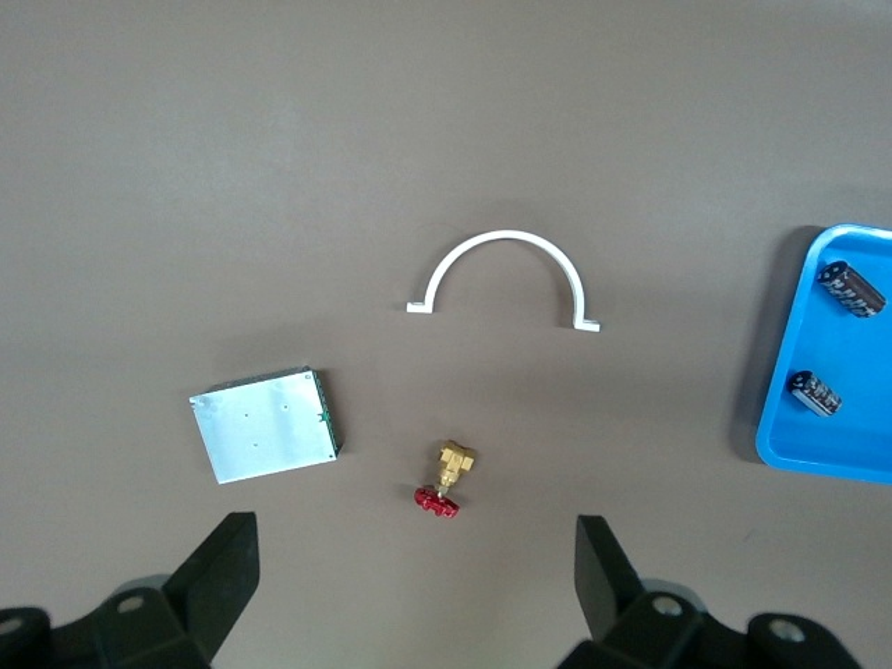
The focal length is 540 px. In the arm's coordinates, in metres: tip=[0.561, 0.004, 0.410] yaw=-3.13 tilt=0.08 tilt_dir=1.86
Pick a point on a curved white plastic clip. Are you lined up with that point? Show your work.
Curved white plastic clip: pixel (416, 307)
Going straight down, the gripper lands at: (432, 336)
Error right in the picture ≈ -0.016 m
Error up in the picture ≈ 0.034 m
Picture right, in the arm's axes = (cos(yaw), sin(yaw)) = (cos(-3.13), sin(-3.13)) = (-1.000, -0.012)
Picture up, in the arm's axes = (-sin(yaw), cos(yaw)) = (0.012, -1.000)
Move = error right × picture right + error up × picture up = -0.016 × (-1.000, -0.012) + 0.034 × (0.012, -1.000) = (0.016, -0.034) m
Target = tip + move = (0.561, 0.004) + (0.016, -0.034) = (0.577, -0.030) m
Length of the move = √(0.016² + (-0.034)²) = 0.038 m
Lined up (within 0.02 m)? 0.038 ≥ 0.02, so no
